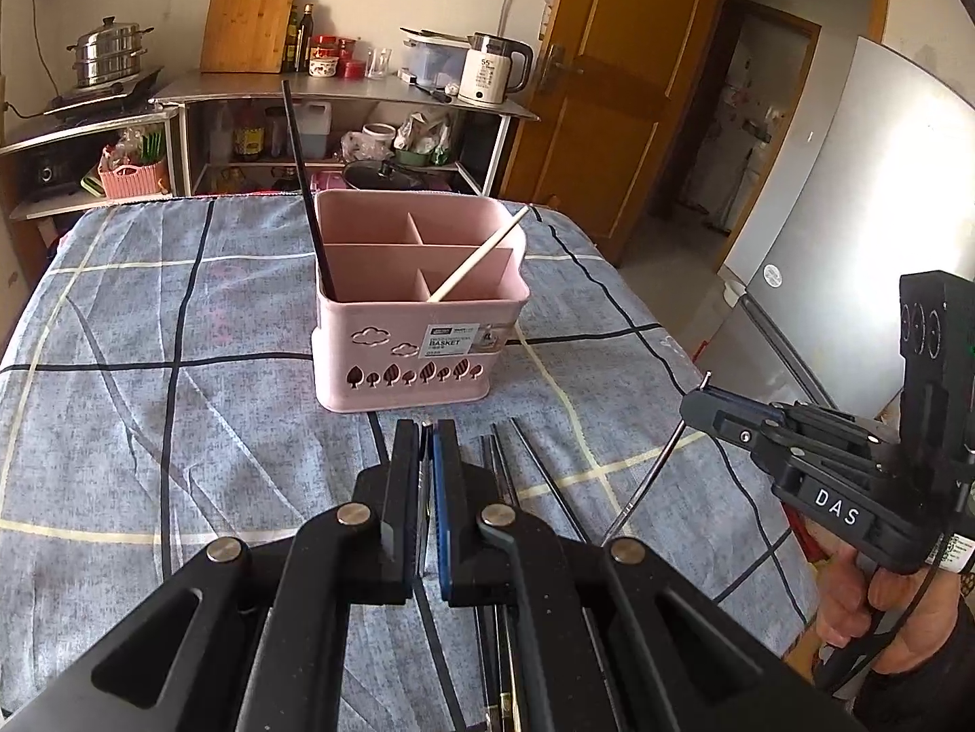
**Question:** Does a 20 centimetres opening suffice to grasp the pink organizer at (385, 350) across its width? Yes or no?
**Answer:** Yes.

**Question:** Which is the far one, the pink organizer at (385, 350) or the white kettle at (487, 64)?
**Answer:** The white kettle.

